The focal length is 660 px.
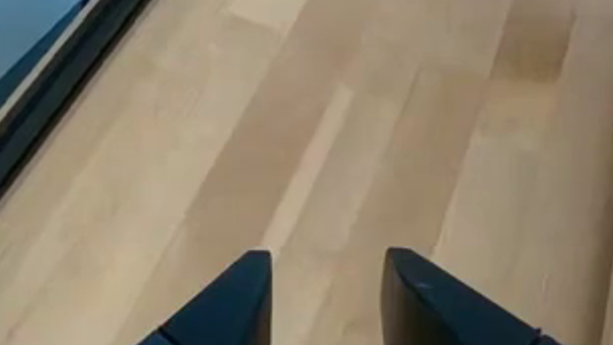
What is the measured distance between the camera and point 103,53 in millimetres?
426

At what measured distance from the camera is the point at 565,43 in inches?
19.53

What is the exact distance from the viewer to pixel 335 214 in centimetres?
39.5

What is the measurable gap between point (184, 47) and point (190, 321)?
0.39 metres

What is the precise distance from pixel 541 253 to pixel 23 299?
300mm

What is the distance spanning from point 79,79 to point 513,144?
0.939ft

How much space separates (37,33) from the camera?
147.7 cm

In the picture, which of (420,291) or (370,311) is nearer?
(420,291)

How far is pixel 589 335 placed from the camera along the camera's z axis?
37.8 centimetres

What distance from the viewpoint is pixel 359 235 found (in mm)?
391

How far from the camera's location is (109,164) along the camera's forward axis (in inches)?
15.35

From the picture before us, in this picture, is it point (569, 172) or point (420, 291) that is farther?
point (569, 172)

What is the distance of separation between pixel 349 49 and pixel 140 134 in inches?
6.32

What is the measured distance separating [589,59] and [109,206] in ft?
1.18

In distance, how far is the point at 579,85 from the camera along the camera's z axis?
47.6cm

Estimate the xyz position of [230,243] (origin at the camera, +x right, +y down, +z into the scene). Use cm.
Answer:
(-4.4, 4.1, 37.6)

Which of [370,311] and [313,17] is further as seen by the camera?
[313,17]

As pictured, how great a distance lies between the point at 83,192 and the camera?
1.240ft

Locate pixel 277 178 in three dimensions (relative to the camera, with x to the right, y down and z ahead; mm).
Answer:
(-19, 4, 402)

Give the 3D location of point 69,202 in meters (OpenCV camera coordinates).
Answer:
(-0.138, 0.018, 0.373)

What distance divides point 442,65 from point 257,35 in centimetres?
13.3

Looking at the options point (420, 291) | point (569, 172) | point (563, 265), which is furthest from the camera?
point (569, 172)

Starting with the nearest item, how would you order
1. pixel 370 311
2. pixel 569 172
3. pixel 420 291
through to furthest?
pixel 420 291
pixel 370 311
pixel 569 172
